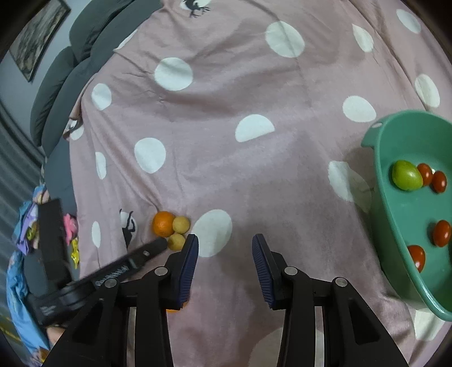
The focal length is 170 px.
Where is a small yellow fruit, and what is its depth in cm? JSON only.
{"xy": [181, 223], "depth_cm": 24.7}
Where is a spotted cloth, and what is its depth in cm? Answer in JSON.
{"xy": [231, 119], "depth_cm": 29.2}
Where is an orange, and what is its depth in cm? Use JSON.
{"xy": [162, 222], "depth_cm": 25.1}
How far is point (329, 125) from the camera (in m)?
0.229
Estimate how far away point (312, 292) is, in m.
0.060
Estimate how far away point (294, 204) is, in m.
0.187
